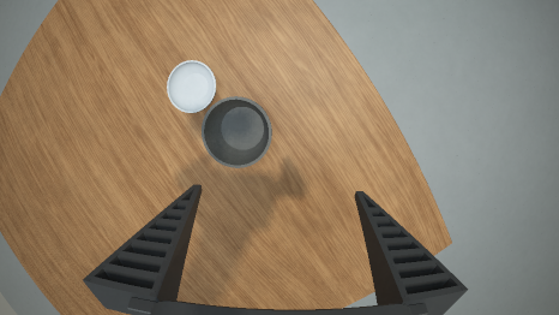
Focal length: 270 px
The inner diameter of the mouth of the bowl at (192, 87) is 8.1cm.
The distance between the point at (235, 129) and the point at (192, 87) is 10.4cm.
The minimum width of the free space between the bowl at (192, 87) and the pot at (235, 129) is 1.4cm.
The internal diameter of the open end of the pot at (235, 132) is 9.9cm.
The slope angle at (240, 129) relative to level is 0°.
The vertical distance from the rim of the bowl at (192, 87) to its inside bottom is 2.3cm.
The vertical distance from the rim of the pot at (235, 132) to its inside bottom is 5.1cm.
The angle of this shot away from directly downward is 14°.
